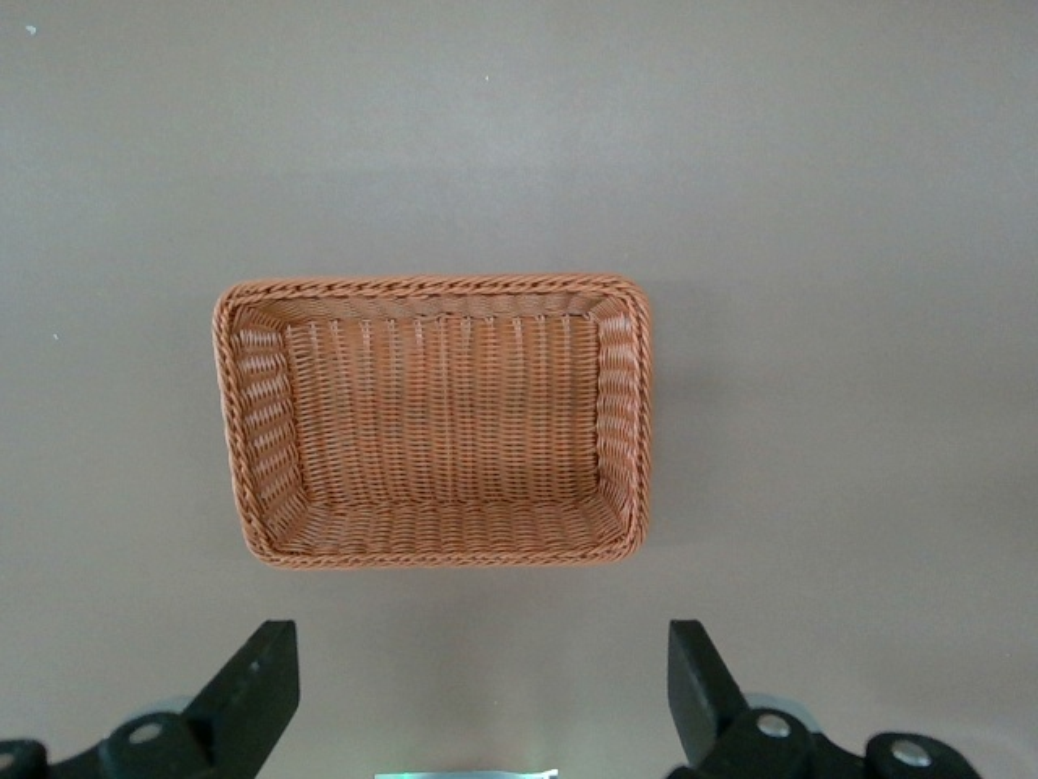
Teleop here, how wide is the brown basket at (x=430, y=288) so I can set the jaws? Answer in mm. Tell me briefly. The estimated width of the brown basket at (x=430, y=288) is 238 mm.
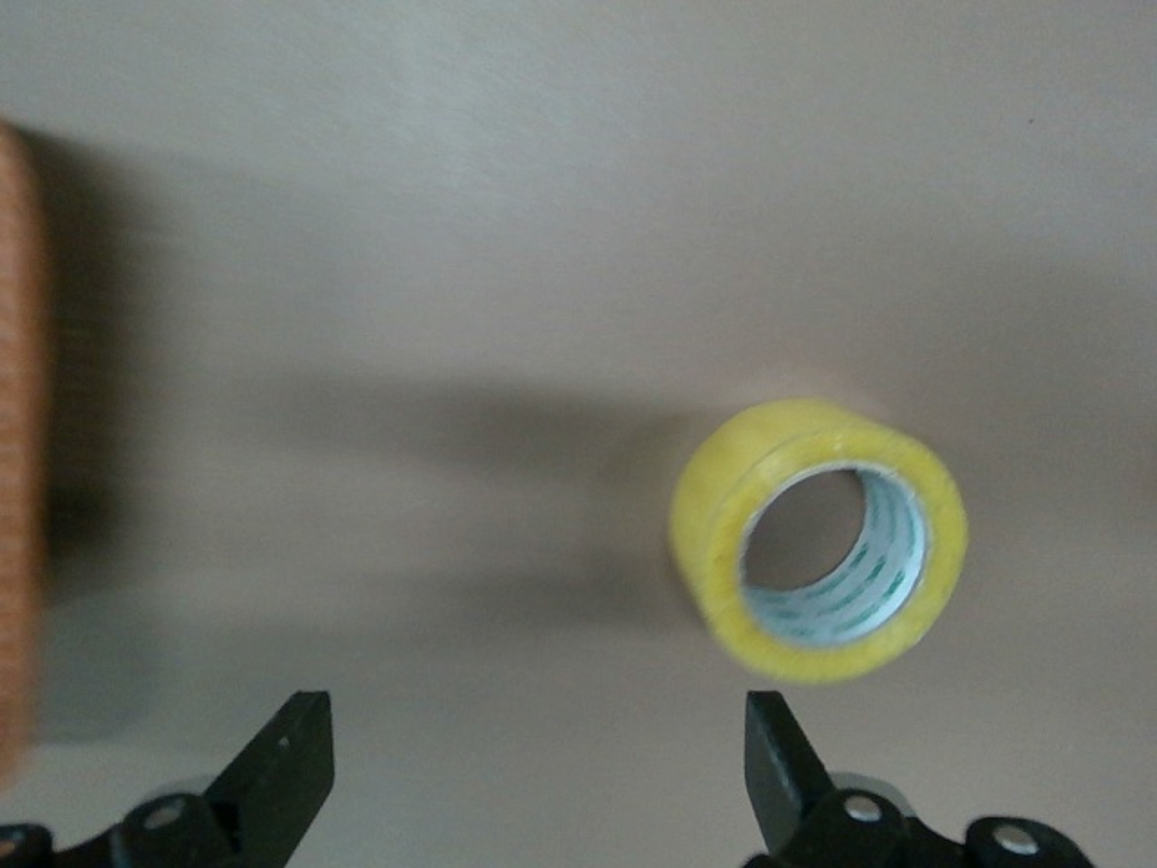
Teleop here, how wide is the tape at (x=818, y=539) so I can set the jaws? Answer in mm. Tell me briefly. The estimated width of the tape at (x=818, y=539) is 120 mm.
